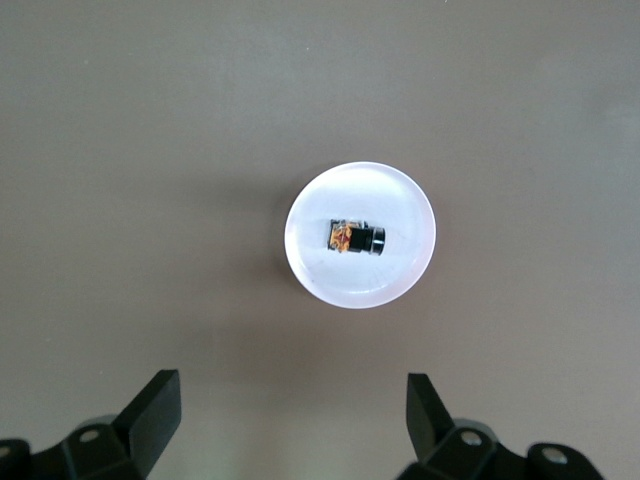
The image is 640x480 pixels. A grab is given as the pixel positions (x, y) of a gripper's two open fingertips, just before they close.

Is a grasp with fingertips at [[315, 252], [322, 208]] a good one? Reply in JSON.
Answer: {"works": false, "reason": "slips"}

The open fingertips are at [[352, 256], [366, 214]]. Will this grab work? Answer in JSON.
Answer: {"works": true}

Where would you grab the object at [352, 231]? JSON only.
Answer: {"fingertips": [[351, 256], [358, 212]]}

